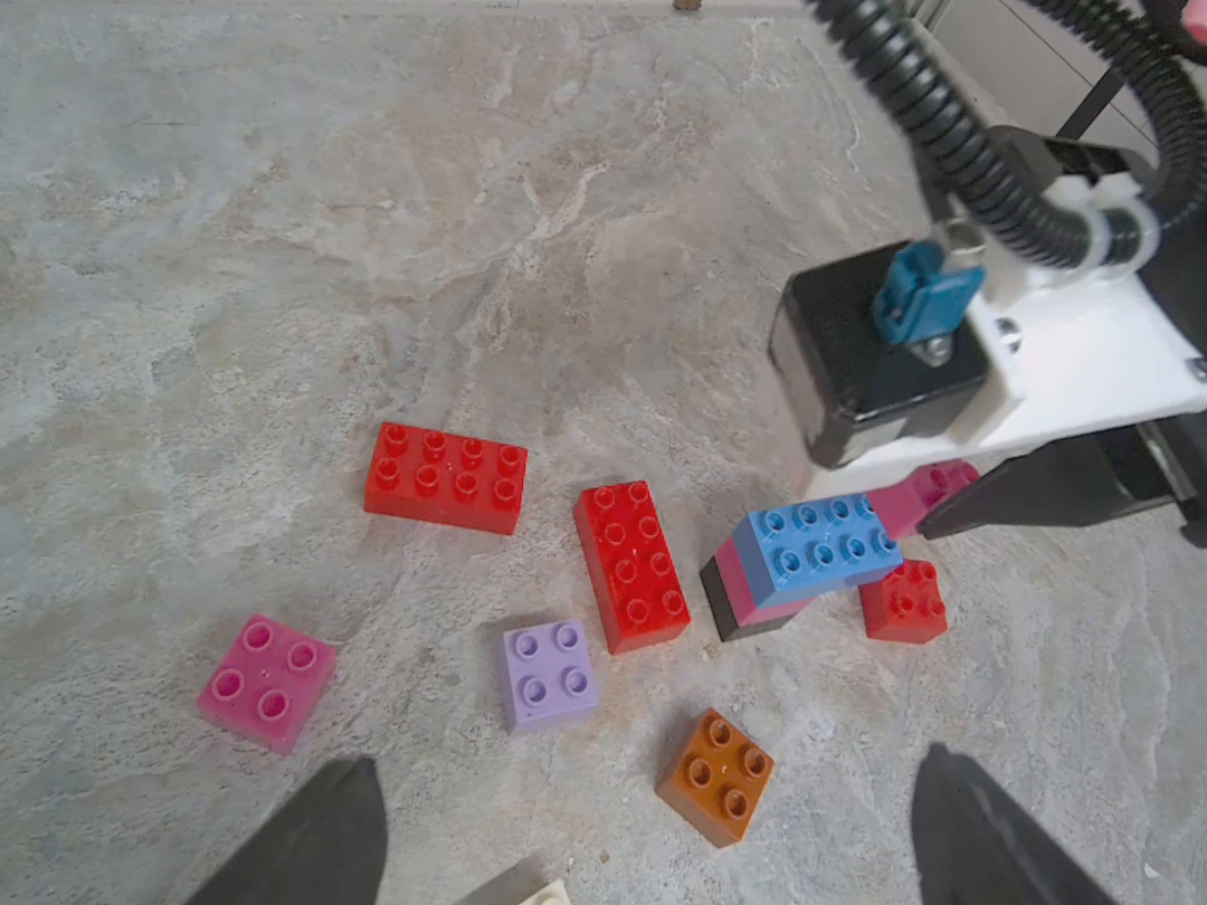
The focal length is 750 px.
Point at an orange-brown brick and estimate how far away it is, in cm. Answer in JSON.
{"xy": [716, 782], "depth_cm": 27.2}
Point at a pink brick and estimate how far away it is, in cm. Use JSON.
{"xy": [269, 679], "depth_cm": 24.8}
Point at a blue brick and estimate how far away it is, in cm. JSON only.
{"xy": [813, 550], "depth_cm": 29.2}
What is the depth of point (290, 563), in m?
0.286
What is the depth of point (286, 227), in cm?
37.4
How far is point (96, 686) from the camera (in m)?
0.247
